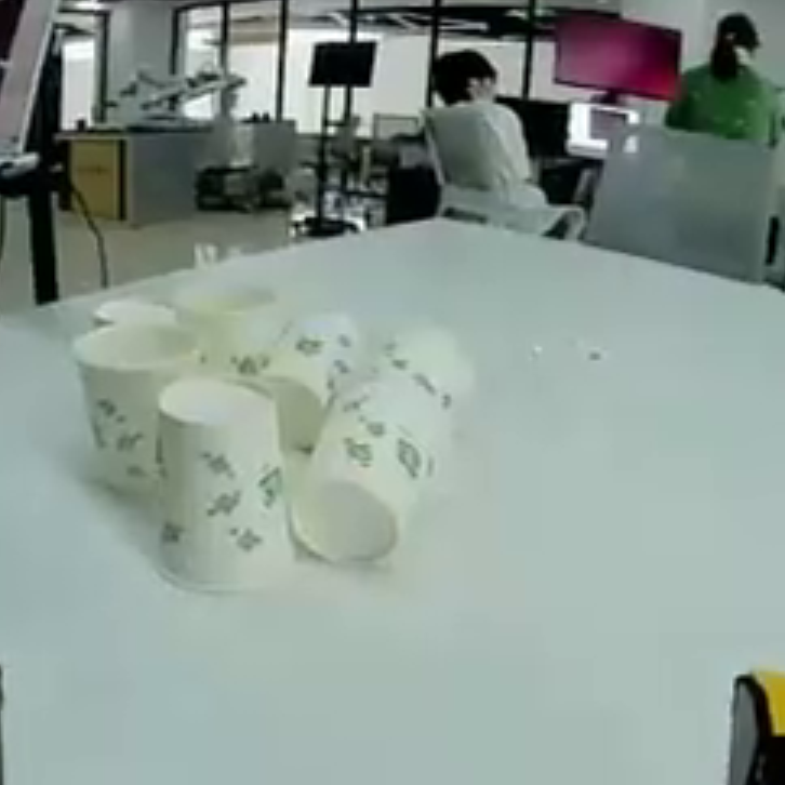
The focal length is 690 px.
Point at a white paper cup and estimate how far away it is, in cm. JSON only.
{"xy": [381, 449], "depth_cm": 32.3}
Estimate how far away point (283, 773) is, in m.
0.207
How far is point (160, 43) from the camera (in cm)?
495.7
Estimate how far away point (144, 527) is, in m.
0.344
